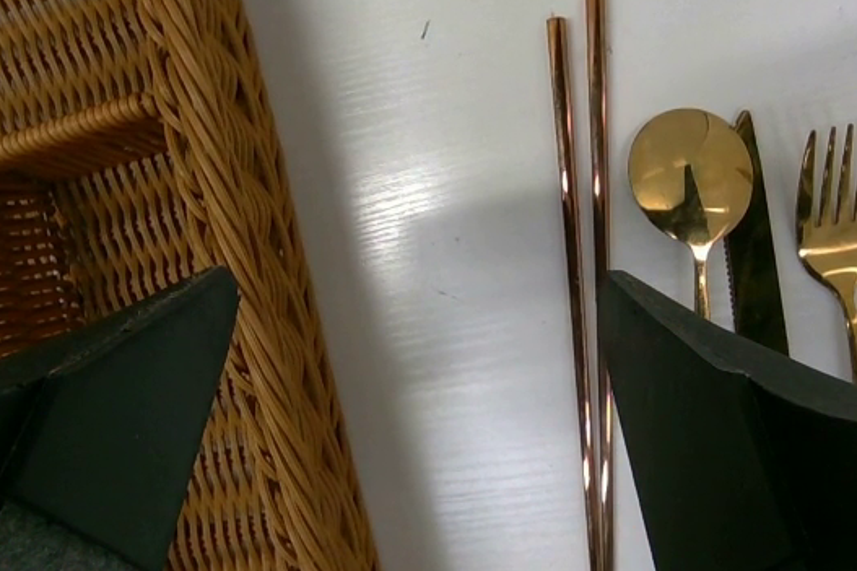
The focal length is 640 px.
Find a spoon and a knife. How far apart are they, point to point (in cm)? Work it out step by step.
Spoon: pixel (690, 166), depth ≈ 21.8 cm
Knife: pixel (758, 316), depth ≈ 21.9 cm
Difference across the image ≈ 5.7 cm
Depth difference = 21.9 − 21.8 = 0.1 cm
Straight-line distance = √(difference across the image² + depth difference²) = √(5.7² + 0.1²) = 5.7 cm
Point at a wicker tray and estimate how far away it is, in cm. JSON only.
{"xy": [93, 158], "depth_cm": 23.3}
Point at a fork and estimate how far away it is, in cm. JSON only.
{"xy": [835, 238], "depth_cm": 21.2}
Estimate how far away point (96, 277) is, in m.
0.253
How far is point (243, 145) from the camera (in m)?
0.219
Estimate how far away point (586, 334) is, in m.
0.230
